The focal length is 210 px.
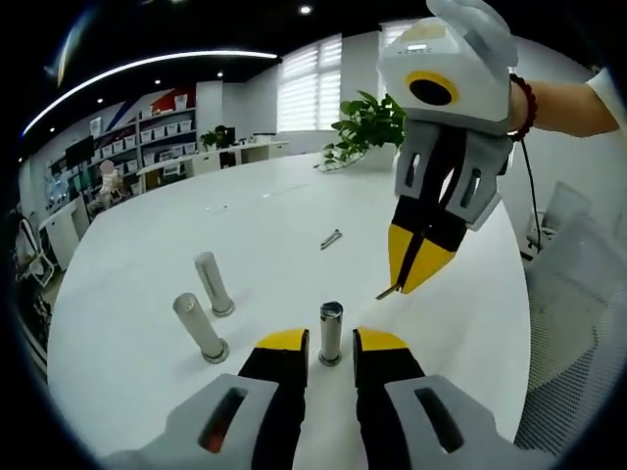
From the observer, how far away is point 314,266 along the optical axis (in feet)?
0.847

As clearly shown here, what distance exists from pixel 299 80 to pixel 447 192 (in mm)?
4264

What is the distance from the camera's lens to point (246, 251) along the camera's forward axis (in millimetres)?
284

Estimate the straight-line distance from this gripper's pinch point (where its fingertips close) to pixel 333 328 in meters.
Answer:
0.006

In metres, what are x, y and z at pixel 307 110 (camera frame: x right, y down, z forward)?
(-0.375, -2.346, 3.237)

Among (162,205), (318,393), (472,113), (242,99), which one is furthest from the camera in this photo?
(242,99)

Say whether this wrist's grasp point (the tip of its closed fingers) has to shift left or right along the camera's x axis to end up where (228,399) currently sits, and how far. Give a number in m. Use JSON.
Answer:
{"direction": "left", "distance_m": 0.035}

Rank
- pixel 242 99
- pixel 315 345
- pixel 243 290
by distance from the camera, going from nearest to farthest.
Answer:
pixel 315 345 → pixel 243 290 → pixel 242 99

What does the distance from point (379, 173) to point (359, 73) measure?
256.0 centimetres

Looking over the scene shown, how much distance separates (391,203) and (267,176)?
18.20 inches

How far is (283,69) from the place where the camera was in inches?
126.54

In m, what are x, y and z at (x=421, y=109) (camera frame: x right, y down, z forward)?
(0.058, -0.081, 0.101)

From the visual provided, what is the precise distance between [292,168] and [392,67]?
810 mm

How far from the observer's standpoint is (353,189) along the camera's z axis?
0.564m

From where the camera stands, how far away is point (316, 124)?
126.25 inches

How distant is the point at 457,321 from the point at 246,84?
20.767 ft

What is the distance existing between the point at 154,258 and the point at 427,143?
0.392m

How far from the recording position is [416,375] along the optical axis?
2.38 inches

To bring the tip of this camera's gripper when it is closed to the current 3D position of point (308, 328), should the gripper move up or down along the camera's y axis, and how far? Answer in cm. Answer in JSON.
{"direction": "down", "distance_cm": 2.3}

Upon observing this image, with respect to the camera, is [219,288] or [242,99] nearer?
[219,288]

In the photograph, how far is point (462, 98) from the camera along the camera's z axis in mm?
67

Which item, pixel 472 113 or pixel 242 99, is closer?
pixel 472 113

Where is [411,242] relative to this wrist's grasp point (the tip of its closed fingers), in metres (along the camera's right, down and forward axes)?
(0.054, -0.056, 0.019)

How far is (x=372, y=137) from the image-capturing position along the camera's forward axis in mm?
743

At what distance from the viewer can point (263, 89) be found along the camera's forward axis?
150.27 inches

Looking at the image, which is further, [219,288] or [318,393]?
[219,288]

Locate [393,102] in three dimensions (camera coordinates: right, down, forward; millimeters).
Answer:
(280, -583, 712)
